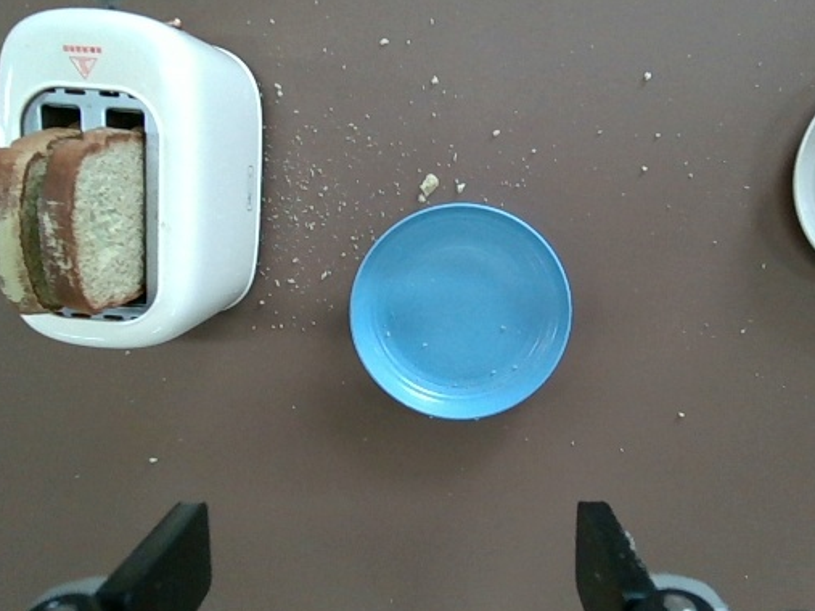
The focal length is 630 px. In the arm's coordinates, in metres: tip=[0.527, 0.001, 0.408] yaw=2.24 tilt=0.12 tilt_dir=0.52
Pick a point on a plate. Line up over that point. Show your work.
Plate: at (458, 296)
Going straight down, the gripper lands at: (431, 257)
Error right in the picture ≈ 0.024 m
Error up in the picture ≈ -0.037 m
Picture right, in the arm's axes = (cos(yaw), sin(yaw)) = (cos(2.24), sin(2.24)) = (-0.620, 0.784)
Picture up, in the arm's axes = (-sin(yaw), cos(yaw)) = (-0.784, -0.620)
Move = error right × picture right + error up × picture up = 0.024 × (-0.620, 0.784) + (-0.037) × (-0.784, -0.620) = (0.014, 0.042) m
New position = tip + move = (0.527, 0.001) + (0.014, 0.042) = (0.541, 0.043) m
Distance to move = √(0.014² + 0.042²) = 0.044 m
Lined up already (within 0.02 m)? 0.044 ≥ 0.02, so no
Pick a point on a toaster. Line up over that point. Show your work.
Toaster: at (81, 68)
Going straight down, the gripper lands at: (431, 257)
Error right in the picture ≈ -0.213 m
Error up in the picture ≈ 0.150 m
Picture right, in the arm's axes = (cos(yaw), sin(yaw)) = (cos(2.24), sin(2.24)) = (-0.620, 0.784)
Picture up, in the arm's axes = (-sin(yaw), cos(yaw)) = (-0.784, -0.620)
Move = error right × picture right + error up × picture up = -0.213 × (-0.620, 0.784) + 0.150 × (-0.784, -0.620) = (0.014, -0.260) m
New position = tip + move = (0.527, 0.001) + (0.014, -0.260) = (0.541, -0.259) m
Distance to move = √(0.014² + (-0.260)²) = 0.260 m
Lined up already (within 0.02 m)? 0.260 ≥ 0.02, so no
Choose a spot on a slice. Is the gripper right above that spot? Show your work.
Slice: at (92, 196)
Going straight down, the gripper lands at: (431, 257)
Error right in the picture ≈ -0.186 m
Error up in the picture ≈ 0.072 m
Picture right, in the arm's axes = (cos(yaw), sin(yaw)) = (cos(2.24), sin(2.24)) = (-0.620, 0.784)
Picture up, in the arm's axes = (-sin(yaw), cos(yaw)) = (-0.784, -0.620)
Move = error right × picture right + error up × picture up = -0.186 × (-0.620, 0.784) + 0.072 × (-0.784, -0.620) = (0.059, -0.190) m
New position = tip + move = (0.527, 0.001) + (0.059, -0.190) = (0.586, -0.189) m
Distance to move = √(0.059² + (-0.190)²) = 0.199 m
Lined up (within 0.02 m)? 0.199 ≥ 0.02, so no
